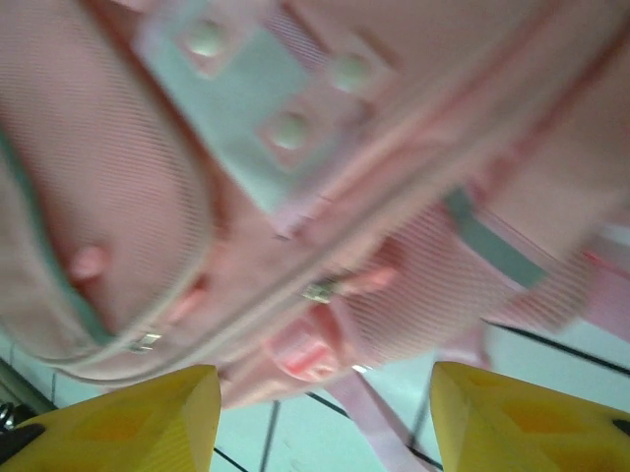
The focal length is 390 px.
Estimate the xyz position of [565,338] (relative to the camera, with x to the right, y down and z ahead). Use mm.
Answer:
(126, 50, 194)

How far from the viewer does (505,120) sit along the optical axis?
14.4cm

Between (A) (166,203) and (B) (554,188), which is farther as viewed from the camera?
(A) (166,203)

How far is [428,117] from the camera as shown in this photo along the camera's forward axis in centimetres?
14.9

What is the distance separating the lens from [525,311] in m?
0.174

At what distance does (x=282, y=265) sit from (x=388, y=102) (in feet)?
0.269

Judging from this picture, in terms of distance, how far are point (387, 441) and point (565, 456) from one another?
216 mm

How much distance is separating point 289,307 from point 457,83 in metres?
0.118

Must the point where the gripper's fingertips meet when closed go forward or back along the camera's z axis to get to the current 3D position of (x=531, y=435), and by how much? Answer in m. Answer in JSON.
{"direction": "back", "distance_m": 0.034}

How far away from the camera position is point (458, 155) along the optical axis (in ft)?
0.493

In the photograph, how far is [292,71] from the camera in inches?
6.45

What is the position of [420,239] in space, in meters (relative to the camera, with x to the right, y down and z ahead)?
(0.046, 0.000, 0.169)

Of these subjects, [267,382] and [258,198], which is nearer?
[258,198]

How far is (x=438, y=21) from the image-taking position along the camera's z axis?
0.143 meters

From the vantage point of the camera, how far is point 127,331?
187 mm

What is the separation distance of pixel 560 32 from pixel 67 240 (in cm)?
23.8

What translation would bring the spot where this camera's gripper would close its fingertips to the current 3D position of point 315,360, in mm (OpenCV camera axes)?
(-2, 27, 107)

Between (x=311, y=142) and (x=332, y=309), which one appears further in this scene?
(x=332, y=309)

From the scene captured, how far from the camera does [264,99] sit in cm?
16.7

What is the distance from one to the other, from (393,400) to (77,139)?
9.39 inches

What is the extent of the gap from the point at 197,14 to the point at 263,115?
2.24 inches

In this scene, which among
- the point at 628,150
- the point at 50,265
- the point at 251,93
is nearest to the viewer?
the point at 628,150

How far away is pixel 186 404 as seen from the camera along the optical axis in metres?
0.073

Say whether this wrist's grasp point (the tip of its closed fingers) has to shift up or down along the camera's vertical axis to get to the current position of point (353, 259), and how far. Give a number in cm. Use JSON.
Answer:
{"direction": "up", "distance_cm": 2.6}

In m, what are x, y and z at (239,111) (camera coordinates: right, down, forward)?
(-0.033, -0.057, 0.171)

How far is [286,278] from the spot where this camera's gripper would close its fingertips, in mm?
86

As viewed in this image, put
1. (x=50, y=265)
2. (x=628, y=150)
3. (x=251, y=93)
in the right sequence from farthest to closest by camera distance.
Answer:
(x=50, y=265), (x=251, y=93), (x=628, y=150)
